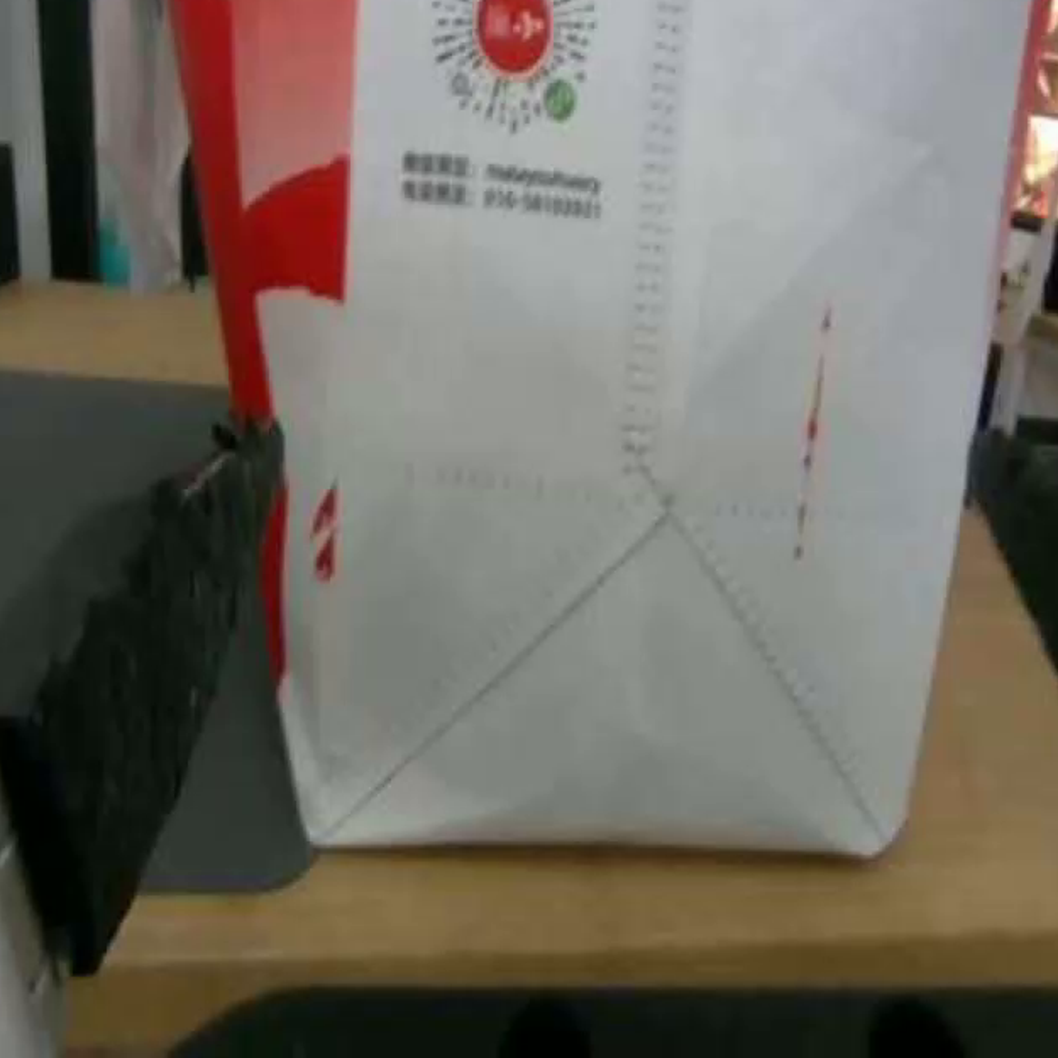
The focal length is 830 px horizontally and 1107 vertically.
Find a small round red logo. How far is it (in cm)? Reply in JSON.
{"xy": [515, 17], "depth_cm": 22.6}
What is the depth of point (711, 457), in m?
0.241
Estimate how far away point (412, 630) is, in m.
0.249
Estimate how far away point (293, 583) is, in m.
0.256
